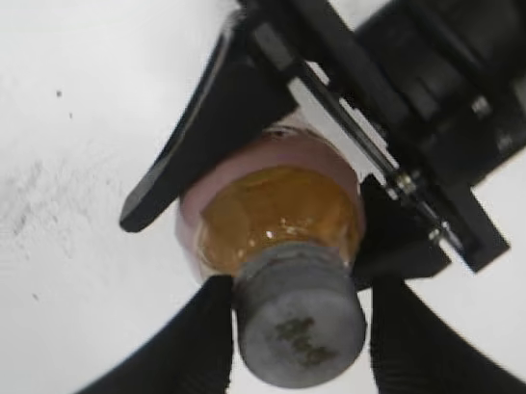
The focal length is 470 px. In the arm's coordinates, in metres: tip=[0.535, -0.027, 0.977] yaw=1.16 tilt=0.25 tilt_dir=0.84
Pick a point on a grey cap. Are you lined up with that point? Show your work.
Grey cap: at (301, 332)
Spot straight below the gripper: (305, 312)
Offset right in the picture ~ -0.006 m
Offset up in the picture ~ 0.012 m, after correcting for the viewing angle (in raw pixels, the point is below the landing spot)
Picture right, in the arm's axes = (cos(yaw), sin(yaw)) = (cos(1.16), sin(1.16)) = (0.399, 0.917)
Picture up, in the arm's axes = (-sin(yaw), cos(yaw)) = (-0.917, 0.399)
Move = offset right * picture right + offset up * picture up = -0.006 * (0.399, 0.917) + 0.012 * (-0.917, 0.399) = (-0.013, -0.001) m
New position = tip + move = (0.535, -0.027) + (-0.013, -0.001) = (0.522, -0.028) m
Distance to move = sqrt((-0.013)**2 + (-0.001)**2) = 0.013 m
Lined up (within 0.02 m)? 0.013 < 0.02, so yes
